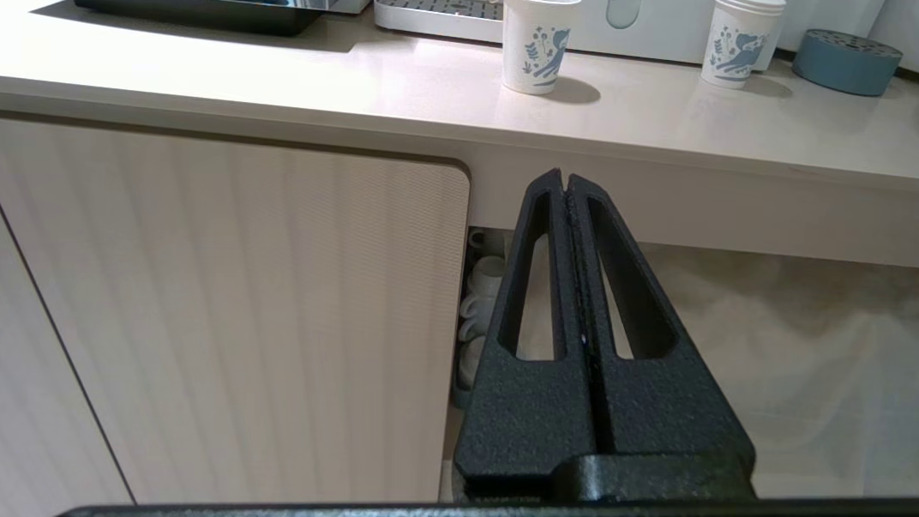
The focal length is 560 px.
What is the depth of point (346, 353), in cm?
60.3
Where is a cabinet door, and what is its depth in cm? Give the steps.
Position in the image: (225, 303)
Opposite edges: (47, 305), (448, 348)
Span in pixels = √((448 - 47)² + (348 - 305)²) = 403 px
Real span ≈ 40.2 cm
Depth = focal length · real span / span in pixels = 560 · 40.2 / 403 = 55.9 cm
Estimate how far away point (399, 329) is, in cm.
58.6
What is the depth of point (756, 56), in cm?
64.2
